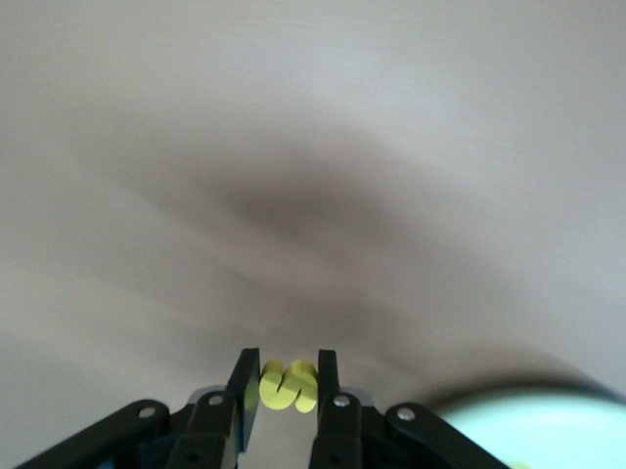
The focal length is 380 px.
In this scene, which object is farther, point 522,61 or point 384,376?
point 384,376

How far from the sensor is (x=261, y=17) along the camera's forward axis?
0.160 meters

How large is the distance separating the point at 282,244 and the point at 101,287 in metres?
0.099

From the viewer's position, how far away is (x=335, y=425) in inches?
4.07

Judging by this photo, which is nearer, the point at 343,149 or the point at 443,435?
the point at 443,435

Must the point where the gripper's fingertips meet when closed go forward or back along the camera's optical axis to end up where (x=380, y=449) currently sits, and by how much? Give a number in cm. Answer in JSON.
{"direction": "back", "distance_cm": 5.8}

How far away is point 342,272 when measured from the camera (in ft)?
0.612

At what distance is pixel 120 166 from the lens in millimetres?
179

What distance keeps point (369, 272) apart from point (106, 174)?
0.445 feet

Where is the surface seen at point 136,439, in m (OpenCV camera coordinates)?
(-0.047, 0.054, 0.099)

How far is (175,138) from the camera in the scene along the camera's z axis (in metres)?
0.175

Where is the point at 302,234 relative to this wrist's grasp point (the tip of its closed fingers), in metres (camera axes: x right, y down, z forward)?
(0.005, -0.061, 0.019)

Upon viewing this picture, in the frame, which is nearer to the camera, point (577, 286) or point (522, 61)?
point (522, 61)

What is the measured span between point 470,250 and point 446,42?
0.093m

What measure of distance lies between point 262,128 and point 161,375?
14.4 centimetres

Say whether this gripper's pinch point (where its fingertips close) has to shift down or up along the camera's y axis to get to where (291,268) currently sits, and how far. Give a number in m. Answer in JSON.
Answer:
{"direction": "up", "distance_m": 0.044}

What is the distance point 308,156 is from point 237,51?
0.180 feet

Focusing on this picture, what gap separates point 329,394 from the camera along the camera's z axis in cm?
12.1

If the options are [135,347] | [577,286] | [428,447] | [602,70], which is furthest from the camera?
[135,347]

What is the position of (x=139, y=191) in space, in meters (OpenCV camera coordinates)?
(-0.085, -0.022, 0.182)

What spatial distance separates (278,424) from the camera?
21.1 cm

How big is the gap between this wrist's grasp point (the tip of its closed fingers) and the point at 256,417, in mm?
67

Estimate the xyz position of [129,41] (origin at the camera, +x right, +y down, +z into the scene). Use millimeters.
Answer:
(-82, -86, 165)

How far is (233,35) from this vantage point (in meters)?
0.162

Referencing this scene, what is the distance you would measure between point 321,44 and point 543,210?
125 mm

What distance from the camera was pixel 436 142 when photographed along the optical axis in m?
0.169

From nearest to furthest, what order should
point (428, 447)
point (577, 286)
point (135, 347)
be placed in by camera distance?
point (428, 447) < point (577, 286) < point (135, 347)
